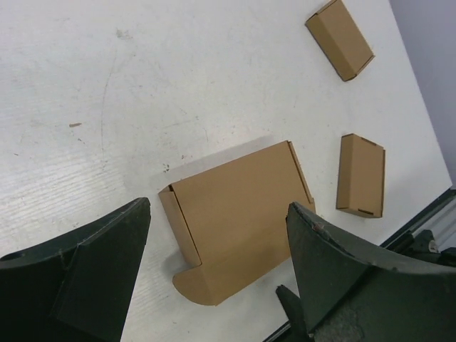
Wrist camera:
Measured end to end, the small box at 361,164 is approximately 13.5 centimetres.
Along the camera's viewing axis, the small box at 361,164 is 47.6 centimetres out.
